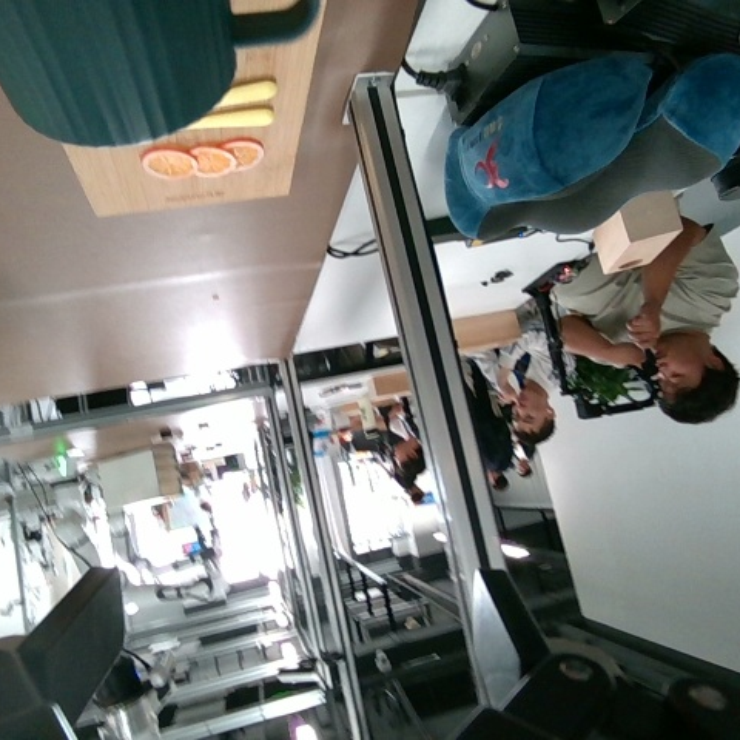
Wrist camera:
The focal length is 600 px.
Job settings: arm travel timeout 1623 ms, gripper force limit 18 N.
Question: Determine the left-right offset of the cup at (102, 62) from the fingertips. Answer in m. Roughly is fine.
Answer: left by 0.05 m

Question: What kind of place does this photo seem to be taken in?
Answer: It looks like a busy indoor workshop or lab with metal frames and several people.

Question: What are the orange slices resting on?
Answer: A light wooden board

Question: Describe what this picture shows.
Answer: An upside-down view from a robot's camera shows a dark green ribbed cup and a wooden board with orange slices on a table, with metal framing, a blue cushion-like item and people in a bright workspace beyond.

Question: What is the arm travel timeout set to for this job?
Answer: The arm travel timeout is set to 1623 ms.

